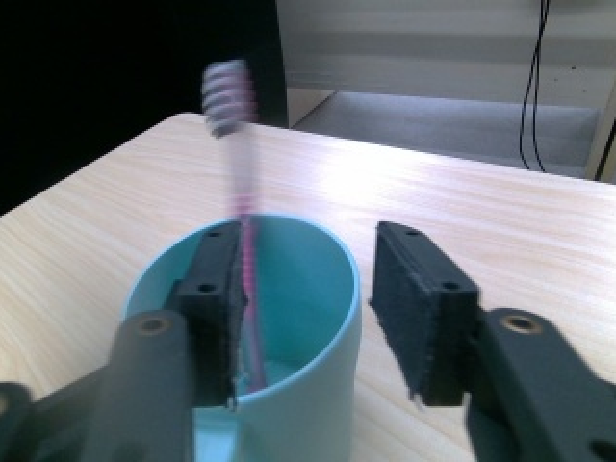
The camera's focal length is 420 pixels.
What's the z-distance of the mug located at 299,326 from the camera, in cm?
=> 21.7
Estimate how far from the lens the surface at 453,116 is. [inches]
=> 72.1
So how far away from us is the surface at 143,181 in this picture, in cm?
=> 43.7
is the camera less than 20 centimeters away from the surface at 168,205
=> No.
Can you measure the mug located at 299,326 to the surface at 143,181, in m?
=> 0.297
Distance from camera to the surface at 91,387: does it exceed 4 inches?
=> No.
